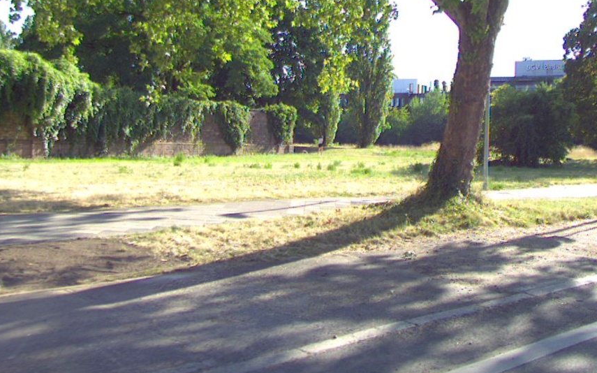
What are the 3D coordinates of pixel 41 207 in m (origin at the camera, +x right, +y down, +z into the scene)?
(-4.39, 0.34, 11.77)

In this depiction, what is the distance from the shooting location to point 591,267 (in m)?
8.86

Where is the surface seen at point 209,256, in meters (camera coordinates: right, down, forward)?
(-1.07, 0.80, 8.39)

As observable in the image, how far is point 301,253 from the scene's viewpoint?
8.89 metres

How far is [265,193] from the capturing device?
15372 millimetres

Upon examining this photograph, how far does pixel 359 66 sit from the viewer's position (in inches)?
2763

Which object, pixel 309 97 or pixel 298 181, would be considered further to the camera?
pixel 309 97

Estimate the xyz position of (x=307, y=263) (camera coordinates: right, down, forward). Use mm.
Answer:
(100, 877, 8259)

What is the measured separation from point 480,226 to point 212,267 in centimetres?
528

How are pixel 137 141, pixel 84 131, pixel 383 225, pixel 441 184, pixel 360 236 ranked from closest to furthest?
pixel 360 236 < pixel 383 225 < pixel 441 184 < pixel 84 131 < pixel 137 141

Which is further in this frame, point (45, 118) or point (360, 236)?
point (45, 118)

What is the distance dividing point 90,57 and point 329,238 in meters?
36.3

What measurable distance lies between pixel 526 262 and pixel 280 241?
3198mm

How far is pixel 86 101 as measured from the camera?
3404 centimetres

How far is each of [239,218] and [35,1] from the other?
315 inches

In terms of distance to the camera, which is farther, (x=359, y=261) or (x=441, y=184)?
(x=441, y=184)

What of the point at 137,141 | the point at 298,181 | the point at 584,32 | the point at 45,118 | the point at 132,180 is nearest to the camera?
the point at 132,180

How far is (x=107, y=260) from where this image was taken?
25.4 feet

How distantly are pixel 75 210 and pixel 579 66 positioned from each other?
4719cm

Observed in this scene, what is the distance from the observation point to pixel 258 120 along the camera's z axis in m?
49.6

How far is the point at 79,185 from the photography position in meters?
15.9

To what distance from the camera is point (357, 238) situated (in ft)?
32.6

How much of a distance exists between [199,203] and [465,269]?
6240 millimetres
